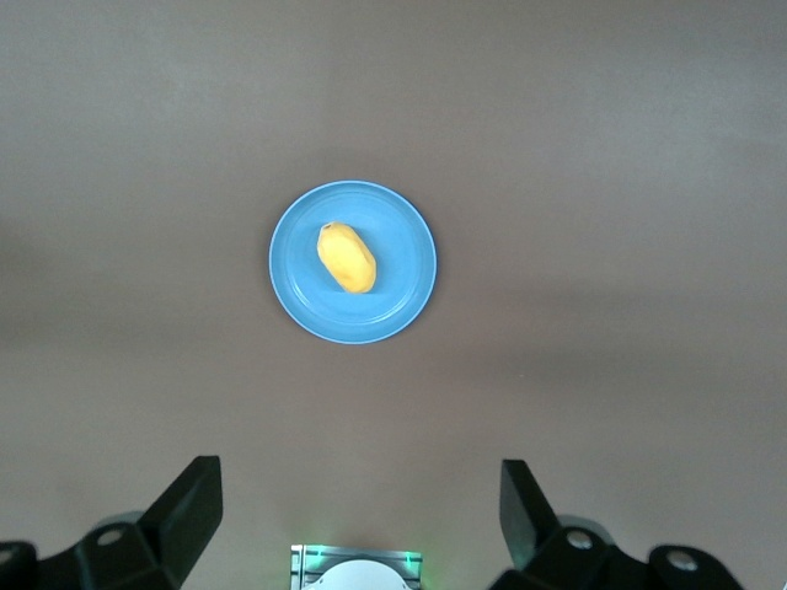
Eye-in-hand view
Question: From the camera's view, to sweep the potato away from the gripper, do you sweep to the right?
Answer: no

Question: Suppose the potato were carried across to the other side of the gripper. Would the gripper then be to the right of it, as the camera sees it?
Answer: no

